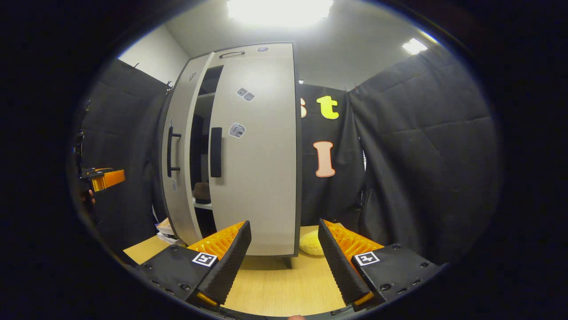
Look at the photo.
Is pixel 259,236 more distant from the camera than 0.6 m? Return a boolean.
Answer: False
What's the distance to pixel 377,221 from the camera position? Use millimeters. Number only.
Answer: 823
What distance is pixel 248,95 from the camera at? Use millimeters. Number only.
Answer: 347
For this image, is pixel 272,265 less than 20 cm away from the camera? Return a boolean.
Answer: False
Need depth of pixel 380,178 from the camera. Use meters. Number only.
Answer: 0.871
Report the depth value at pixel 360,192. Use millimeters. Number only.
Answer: 1065
